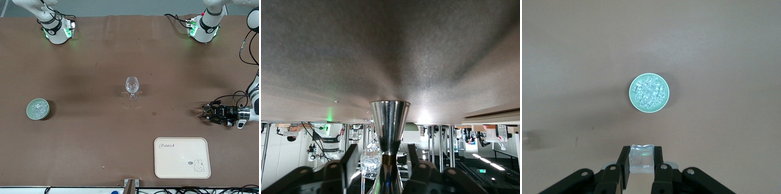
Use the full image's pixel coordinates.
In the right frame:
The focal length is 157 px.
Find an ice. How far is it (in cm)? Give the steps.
Pixel: (649, 92)
Endpoints: (634, 97), (664, 86)
Apparent size = √((664 − 634)² + (97 − 86)²) = 32 px
Physical size ≈ 10.8 cm
Depth = focal length × physical size / apparent size = 157 × 10.8 / 32 = 53.0 cm
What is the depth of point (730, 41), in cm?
53.8
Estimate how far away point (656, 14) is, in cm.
52.0
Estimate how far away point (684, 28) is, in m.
0.53
